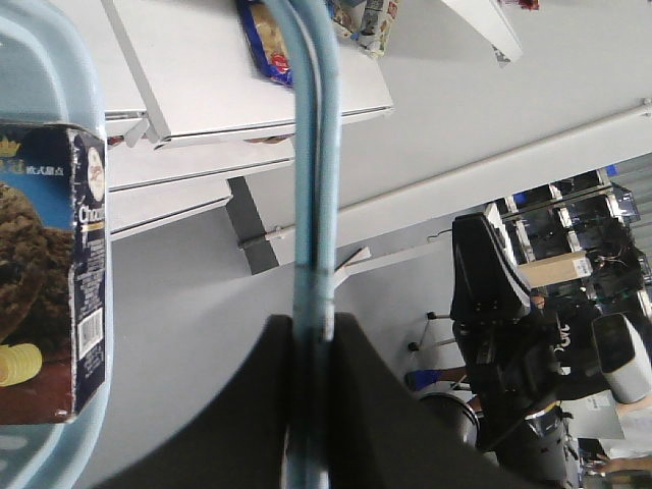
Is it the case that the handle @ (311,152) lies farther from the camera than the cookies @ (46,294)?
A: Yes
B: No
B
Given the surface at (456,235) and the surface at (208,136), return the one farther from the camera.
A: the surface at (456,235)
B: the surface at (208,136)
B
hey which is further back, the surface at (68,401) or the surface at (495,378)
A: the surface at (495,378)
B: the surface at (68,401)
A
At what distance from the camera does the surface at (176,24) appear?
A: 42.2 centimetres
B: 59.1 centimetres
B
